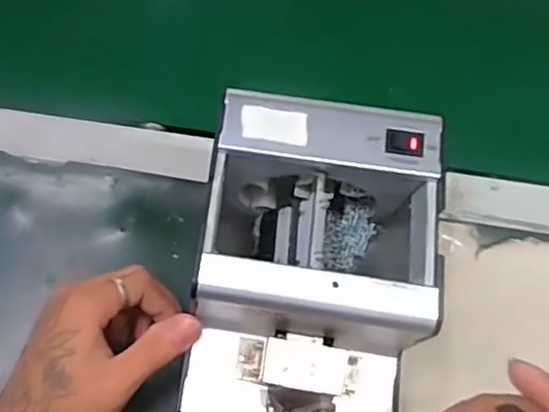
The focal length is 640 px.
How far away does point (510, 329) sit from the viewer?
49.3 cm

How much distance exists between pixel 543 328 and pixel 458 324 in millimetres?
58

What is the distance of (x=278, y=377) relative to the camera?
360 mm

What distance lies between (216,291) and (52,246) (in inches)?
7.62

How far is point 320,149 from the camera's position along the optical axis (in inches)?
14.09

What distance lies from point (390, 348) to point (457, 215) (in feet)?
0.546

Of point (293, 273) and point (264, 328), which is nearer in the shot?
point (293, 273)

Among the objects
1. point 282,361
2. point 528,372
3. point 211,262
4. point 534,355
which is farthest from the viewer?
point 534,355

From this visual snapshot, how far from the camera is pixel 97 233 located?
46.9cm

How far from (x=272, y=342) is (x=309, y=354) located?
0.071 ft

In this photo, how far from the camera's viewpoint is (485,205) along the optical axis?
1.708 ft

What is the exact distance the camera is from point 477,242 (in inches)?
19.72

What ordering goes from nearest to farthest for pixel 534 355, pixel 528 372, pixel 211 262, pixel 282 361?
pixel 528 372, pixel 211 262, pixel 282 361, pixel 534 355

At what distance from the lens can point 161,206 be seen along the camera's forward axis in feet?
1.586

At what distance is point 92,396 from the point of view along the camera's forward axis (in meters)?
0.359

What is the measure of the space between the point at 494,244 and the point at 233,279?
0.819ft

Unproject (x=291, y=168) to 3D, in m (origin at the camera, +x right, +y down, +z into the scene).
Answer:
(0.009, -0.022, 0.386)

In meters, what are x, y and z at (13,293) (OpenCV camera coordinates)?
(-0.194, 0.065, 0.452)

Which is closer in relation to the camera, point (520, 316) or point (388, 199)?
point (388, 199)

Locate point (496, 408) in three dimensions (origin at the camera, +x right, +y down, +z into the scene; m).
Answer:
(0.098, 0.091, 0.303)

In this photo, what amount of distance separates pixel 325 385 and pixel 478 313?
18.3 cm

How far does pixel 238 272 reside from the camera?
32.9 centimetres
